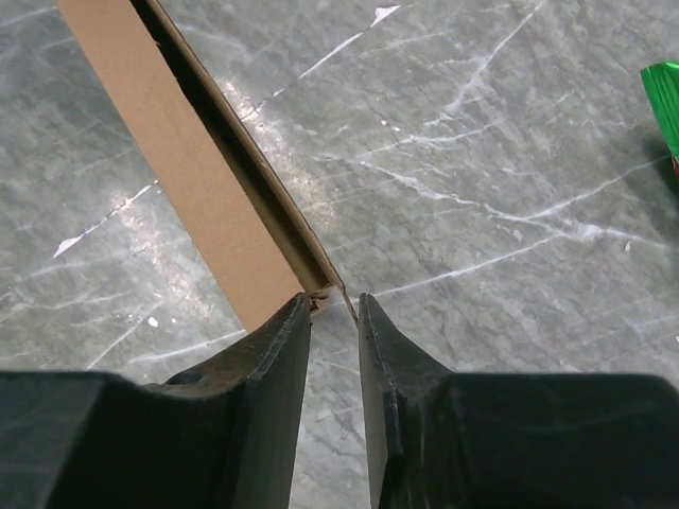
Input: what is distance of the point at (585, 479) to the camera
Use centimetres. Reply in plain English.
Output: The range from the camera to the point at (585, 479) is 2.9 cm.
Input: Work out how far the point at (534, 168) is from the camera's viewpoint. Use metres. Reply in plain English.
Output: The point at (534, 168) has a depth from the camera of 0.317 m.
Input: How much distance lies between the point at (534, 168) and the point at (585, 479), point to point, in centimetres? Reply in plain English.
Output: Going straight from the point at (534, 168) to the point at (585, 479) covers 32.5 cm.
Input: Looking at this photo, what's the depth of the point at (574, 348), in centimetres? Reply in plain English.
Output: Along the camera's viewing axis, the point at (574, 348) is 30.4 cm out.
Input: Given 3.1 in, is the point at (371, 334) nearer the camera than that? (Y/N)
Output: N
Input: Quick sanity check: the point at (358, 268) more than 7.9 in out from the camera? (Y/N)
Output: Y
